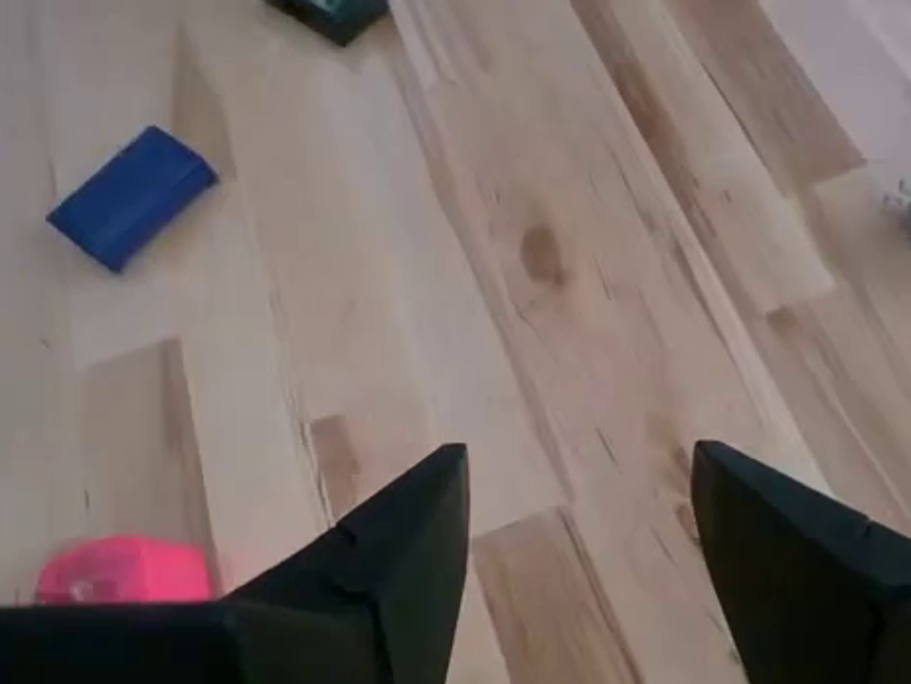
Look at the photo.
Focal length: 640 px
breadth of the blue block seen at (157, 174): 37 mm.
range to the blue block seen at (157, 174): 278 mm.
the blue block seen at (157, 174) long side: 62 mm.
